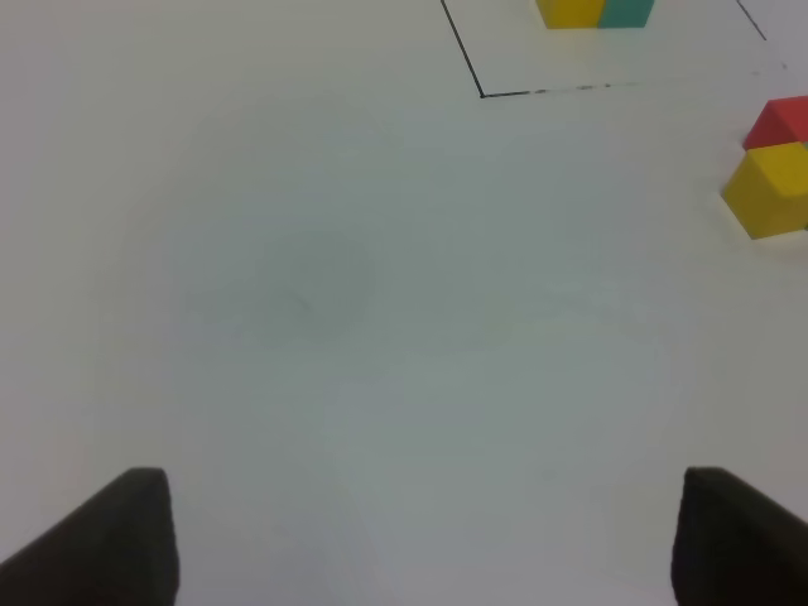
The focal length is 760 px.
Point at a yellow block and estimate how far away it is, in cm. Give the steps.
Position in the image: (766, 192)
Opposite edges: (765, 148), (765, 236)
Size in the image = 236 - 148 = 88 px
Real size ≈ 5.1 cm
Distance from the camera = focal length * real size / size in the image = 760 * 5.1 / 88 = 44.0 cm
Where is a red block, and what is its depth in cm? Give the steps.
Position in the image: (780, 125)
Opposite edges: (773, 101), (778, 144)
Size in the image = sqrt((778 - 773)^2 + (144 - 101)^2) = 43 px
Real size ≈ 2.7 cm
Distance from the camera = focal length * real size / size in the image = 760 * 2.7 / 43 = 47.7 cm
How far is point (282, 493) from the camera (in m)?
0.345
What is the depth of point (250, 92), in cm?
49.3
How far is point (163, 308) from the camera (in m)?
0.394
